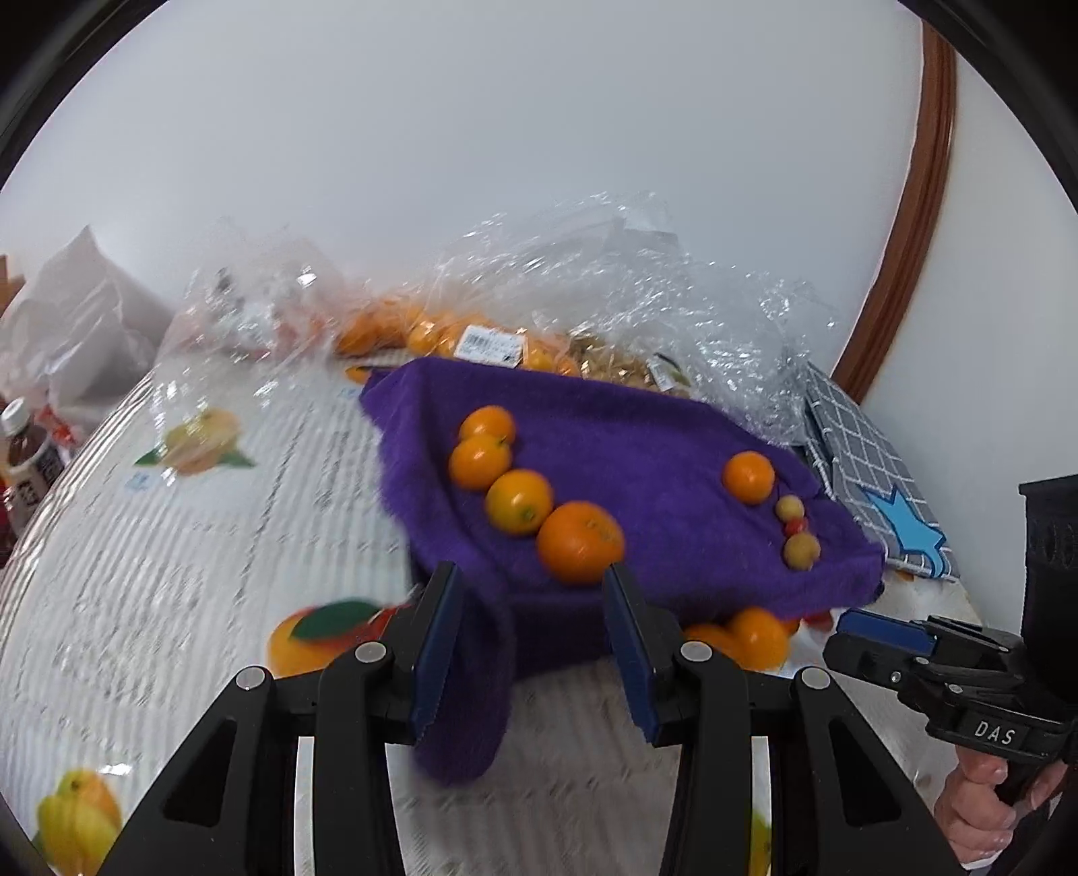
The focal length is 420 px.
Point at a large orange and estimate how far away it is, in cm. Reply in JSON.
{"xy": [578, 542], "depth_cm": 18.1}
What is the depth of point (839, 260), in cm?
46.5
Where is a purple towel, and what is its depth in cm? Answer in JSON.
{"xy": [649, 457], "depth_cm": 31.6}
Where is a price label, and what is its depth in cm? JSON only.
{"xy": [480, 345], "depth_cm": 36.5}
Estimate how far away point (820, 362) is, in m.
0.59
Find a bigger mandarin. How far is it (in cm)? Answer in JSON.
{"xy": [750, 472], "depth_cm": 28.0}
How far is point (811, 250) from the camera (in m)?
0.45
